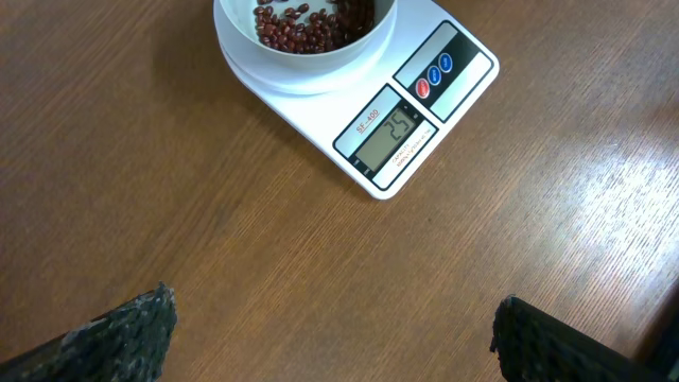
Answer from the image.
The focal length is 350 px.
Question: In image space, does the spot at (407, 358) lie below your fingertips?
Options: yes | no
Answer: yes

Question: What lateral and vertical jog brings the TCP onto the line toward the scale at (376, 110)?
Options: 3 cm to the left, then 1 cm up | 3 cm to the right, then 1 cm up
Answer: 3 cm to the right, then 1 cm up

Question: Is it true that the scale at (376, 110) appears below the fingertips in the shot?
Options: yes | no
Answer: no

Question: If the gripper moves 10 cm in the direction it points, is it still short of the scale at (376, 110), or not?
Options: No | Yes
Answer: Yes

